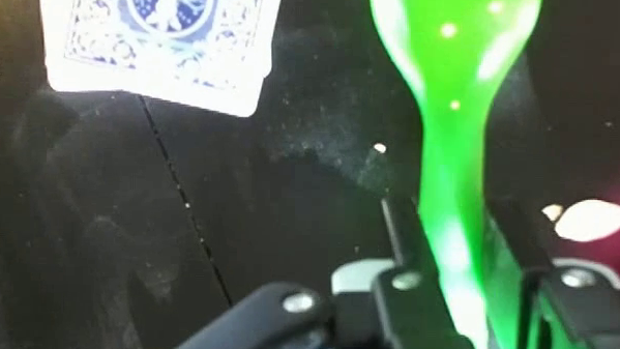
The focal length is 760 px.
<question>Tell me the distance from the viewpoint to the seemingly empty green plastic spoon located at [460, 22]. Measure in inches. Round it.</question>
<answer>About 6 inches</answer>
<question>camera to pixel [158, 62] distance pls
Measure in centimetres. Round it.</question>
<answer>About 23 centimetres</answer>
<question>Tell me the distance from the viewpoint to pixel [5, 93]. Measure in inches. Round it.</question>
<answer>About 9 inches</answer>
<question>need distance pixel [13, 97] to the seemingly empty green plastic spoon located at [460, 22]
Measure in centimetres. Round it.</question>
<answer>About 14 centimetres</answer>
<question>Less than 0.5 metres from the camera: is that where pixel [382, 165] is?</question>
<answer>Yes</answer>
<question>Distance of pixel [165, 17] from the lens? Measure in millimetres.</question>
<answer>About 226 millimetres</answer>
